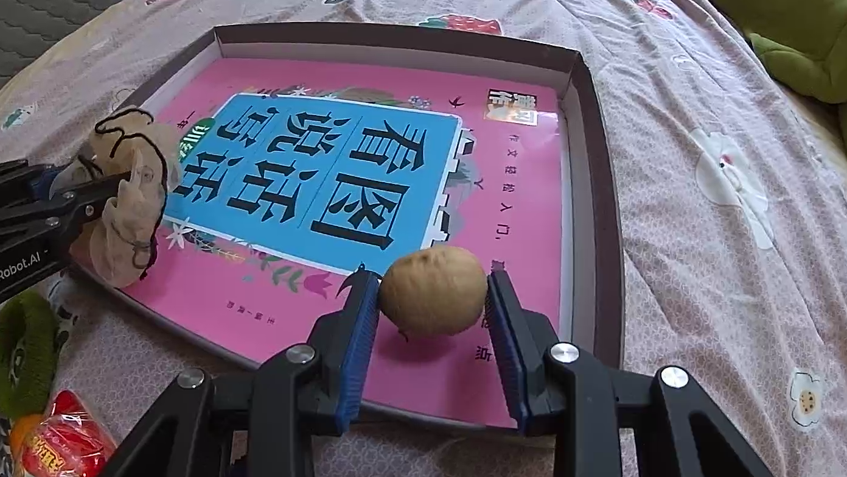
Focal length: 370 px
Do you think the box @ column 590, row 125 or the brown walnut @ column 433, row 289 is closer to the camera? Should be the brown walnut.
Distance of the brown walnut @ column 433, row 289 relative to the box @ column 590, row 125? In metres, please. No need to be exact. I'd say 0.13 m.
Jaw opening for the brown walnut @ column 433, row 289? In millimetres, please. 32 mm or so.
